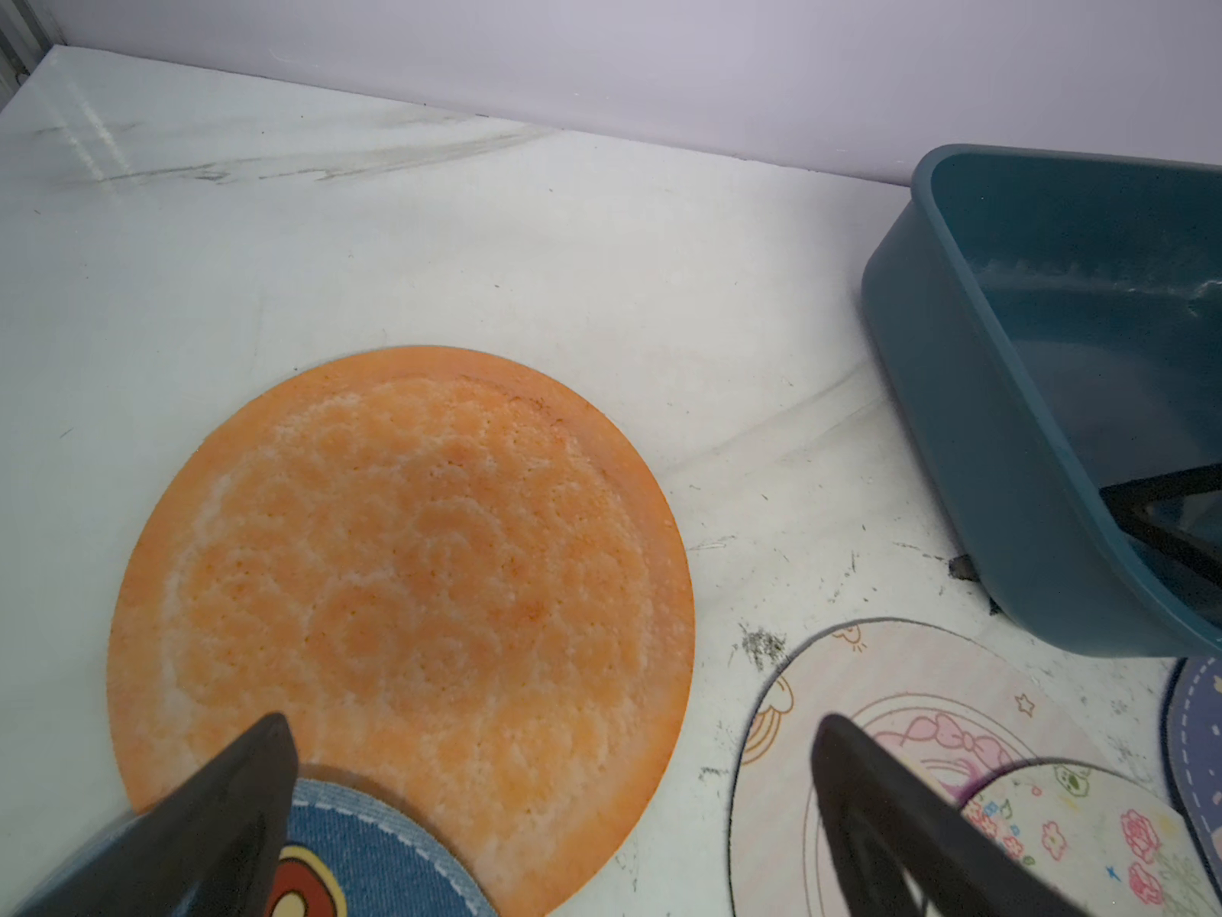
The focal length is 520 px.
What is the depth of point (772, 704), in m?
0.21
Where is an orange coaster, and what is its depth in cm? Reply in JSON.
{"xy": [402, 571], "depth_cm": 20.0}
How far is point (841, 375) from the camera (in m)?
0.29
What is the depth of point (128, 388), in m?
0.22
